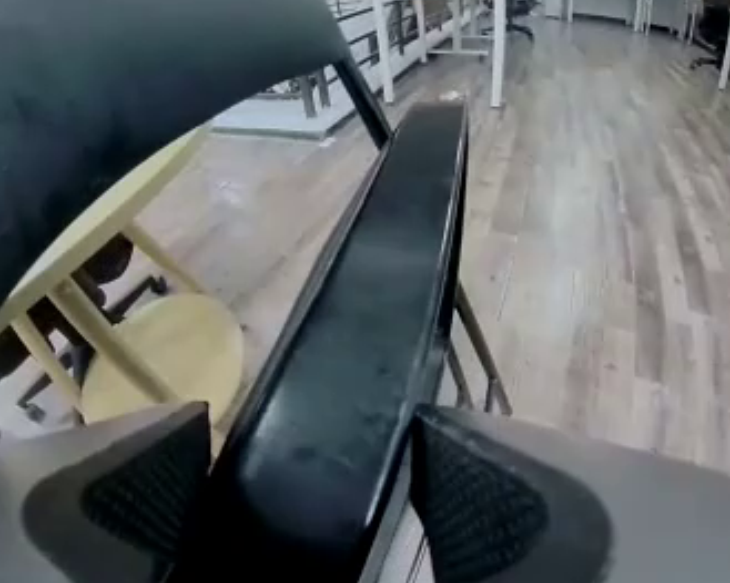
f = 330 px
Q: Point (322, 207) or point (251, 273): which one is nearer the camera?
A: point (251, 273)
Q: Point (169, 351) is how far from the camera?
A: 0.66m
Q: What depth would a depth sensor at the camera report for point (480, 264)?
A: 1.14m
